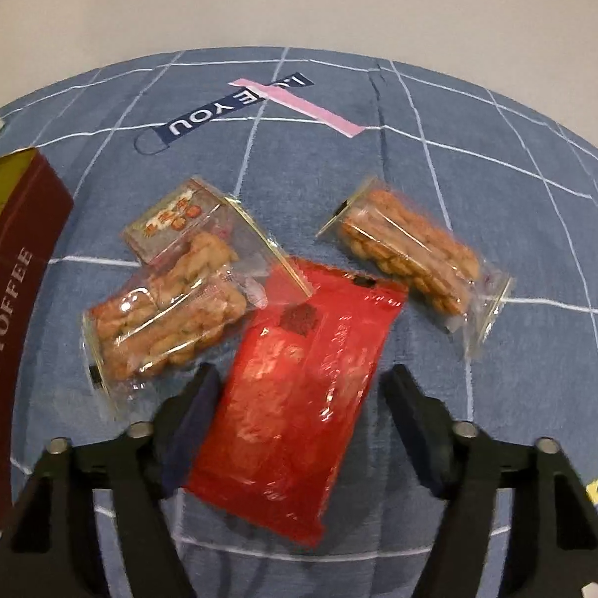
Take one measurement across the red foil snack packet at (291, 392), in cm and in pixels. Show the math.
True size ≈ 5.0 cm
Edges: (230, 371), (357, 416)
Apparent size = √((357 − 230)² + (416 − 371)²) = 135 px
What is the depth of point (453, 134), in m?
0.207
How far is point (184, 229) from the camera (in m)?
0.127
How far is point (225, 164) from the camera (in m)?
0.174
